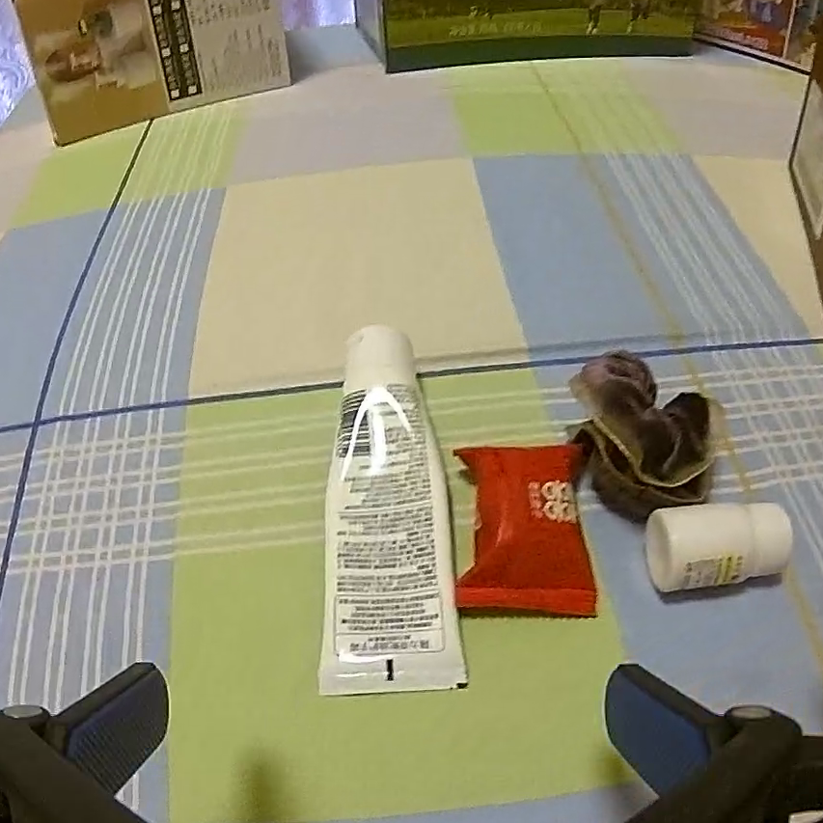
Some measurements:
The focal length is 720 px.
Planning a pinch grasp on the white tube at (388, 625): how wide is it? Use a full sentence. To fit around the white tube at (388, 625), the fingers should spread 4.2cm.
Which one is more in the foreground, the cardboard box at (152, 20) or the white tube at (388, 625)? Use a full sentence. Comparing the cardboard box at (152, 20) and the white tube at (388, 625), the smaller distance from the camera belongs to the white tube.
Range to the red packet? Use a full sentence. Along the camera's viewing axis, the red packet is 22.7cm out.
